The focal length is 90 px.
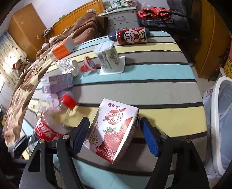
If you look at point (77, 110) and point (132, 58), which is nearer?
point (77, 110)

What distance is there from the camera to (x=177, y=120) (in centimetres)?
10.3

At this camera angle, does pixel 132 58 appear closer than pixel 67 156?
No

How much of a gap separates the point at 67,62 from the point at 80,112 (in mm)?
140

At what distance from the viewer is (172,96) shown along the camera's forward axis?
0.123 meters

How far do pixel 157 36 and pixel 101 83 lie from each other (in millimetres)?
258

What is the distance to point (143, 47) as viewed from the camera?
8.31 inches

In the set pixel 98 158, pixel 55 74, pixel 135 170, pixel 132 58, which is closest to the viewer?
pixel 135 170

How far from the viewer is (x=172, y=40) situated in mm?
197

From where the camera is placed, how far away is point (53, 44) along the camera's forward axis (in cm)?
76.7

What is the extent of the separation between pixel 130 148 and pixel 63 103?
0.427ft

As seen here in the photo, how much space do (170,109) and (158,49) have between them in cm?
16.9

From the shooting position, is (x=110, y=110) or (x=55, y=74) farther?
(x=55, y=74)

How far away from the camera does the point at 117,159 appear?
8.2cm

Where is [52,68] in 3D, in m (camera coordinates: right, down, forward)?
(-0.286, -0.128, 0.335)

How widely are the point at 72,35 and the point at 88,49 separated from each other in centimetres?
55.7

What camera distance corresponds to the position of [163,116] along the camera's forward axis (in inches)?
4.49

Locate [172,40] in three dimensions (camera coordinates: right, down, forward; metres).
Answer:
(0.193, -0.181, 0.199)

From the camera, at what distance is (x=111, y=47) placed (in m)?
0.148

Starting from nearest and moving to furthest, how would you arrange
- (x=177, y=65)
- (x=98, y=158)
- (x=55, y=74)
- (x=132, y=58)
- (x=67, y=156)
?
(x=67, y=156) < (x=98, y=158) < (x=177, y=65) < (x=132, y=58) < (x=55, y=74)

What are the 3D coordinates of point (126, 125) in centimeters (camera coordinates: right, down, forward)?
(1.4, 3.1, 9.3)

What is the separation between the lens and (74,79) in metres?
0.224

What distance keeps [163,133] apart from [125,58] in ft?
0.584
